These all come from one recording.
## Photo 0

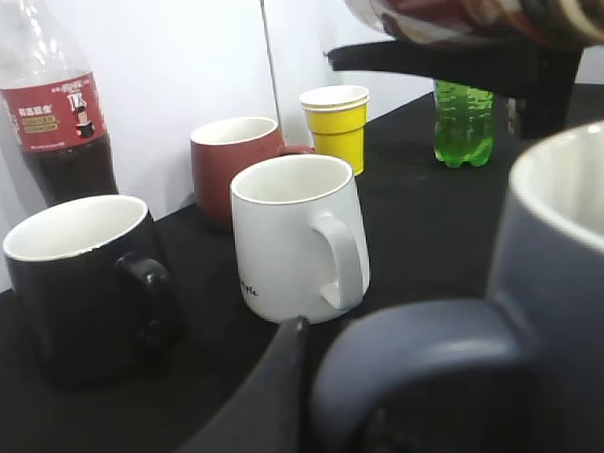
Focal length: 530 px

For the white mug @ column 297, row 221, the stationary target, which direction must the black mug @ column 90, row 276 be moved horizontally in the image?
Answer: Right.
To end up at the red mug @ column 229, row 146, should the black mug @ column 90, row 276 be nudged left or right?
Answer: Right.
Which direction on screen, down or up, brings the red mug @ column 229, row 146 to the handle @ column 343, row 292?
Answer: Down.
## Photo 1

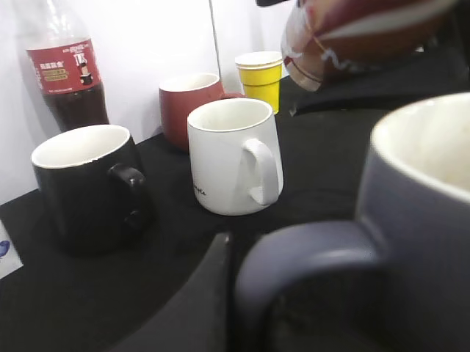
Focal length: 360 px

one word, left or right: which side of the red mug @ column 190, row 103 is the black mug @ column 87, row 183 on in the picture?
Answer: Left.
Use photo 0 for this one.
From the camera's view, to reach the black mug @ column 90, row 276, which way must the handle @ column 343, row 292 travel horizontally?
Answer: Left.
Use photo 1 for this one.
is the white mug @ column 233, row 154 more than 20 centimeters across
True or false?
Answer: False.
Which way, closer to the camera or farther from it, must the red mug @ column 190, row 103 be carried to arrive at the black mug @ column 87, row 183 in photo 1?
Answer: Closer.
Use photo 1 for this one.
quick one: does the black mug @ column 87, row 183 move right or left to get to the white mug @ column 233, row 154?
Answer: Right.
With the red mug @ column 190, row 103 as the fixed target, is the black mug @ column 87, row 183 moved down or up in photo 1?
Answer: Up.
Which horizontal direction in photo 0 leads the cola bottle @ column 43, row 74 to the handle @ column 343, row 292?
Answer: Right.
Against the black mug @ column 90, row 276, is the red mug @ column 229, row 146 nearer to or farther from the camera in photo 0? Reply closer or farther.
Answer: Farther.
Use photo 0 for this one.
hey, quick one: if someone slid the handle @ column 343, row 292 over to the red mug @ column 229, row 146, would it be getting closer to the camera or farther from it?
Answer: Farther.
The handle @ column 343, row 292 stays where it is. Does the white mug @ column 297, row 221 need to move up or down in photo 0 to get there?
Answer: Down.
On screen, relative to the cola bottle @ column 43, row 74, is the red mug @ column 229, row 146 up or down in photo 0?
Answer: Down.
